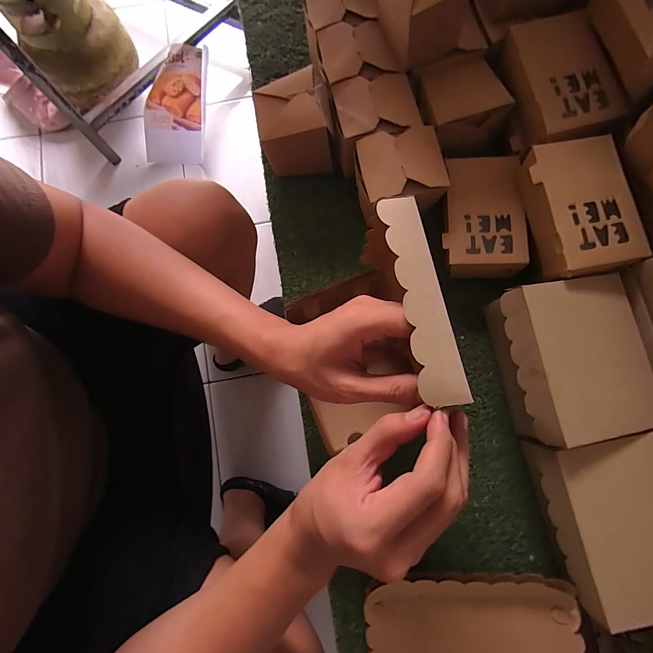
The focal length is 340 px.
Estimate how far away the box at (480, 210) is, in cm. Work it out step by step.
Endpoints: (485, 157), (485, 278)
Real span ≈ 15.3 cm
Apparent span = 278 − 157 = 121 px
Distance from the camera = focal length × real span ÷ apparent span = 340 × 15.3 ÷ 121 = 43.0 cm
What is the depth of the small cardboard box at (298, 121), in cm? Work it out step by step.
Endpoints: (280, 78), (304, 175)
Real span ≈ 12.9 cm
Apparent span = √((304 − 280)² + (175 − 78)²) = 100 px
Distance from the camera = focal length × real span ÷ apparent span = 340 × 12.9 ÷ 100 = 43.9 cm
